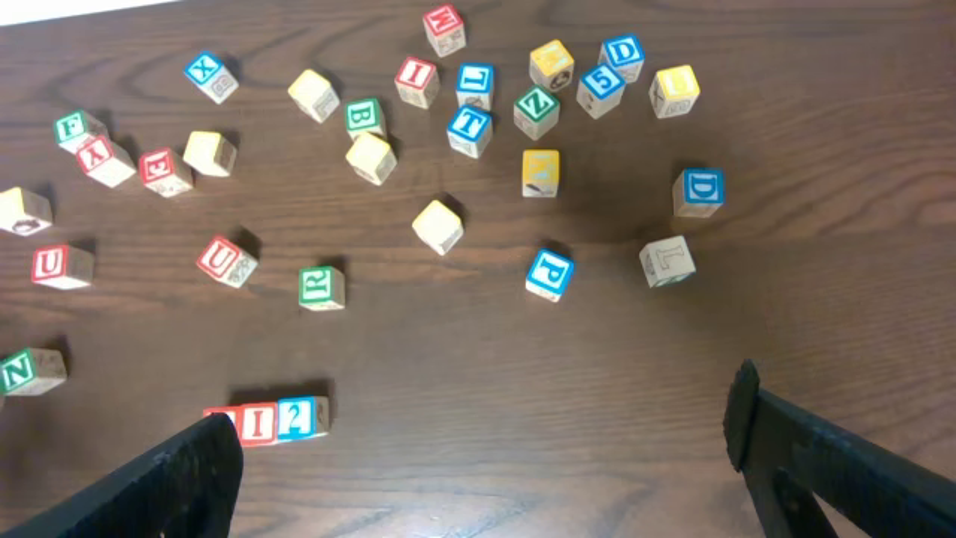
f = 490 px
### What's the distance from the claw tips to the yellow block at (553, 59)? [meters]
~0.41 m

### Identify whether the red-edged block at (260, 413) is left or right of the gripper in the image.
left

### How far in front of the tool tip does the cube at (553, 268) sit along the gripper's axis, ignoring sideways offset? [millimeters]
~277 mm

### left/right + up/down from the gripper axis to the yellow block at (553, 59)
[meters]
right 0.07 m, up 0.06 m

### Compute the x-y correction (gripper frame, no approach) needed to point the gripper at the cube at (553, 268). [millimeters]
right 61 mm, down 89 mm

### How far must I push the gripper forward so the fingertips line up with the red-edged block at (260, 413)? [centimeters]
~22 cm

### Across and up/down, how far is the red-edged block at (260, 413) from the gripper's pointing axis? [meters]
left 0.17 m, down 0.19 m

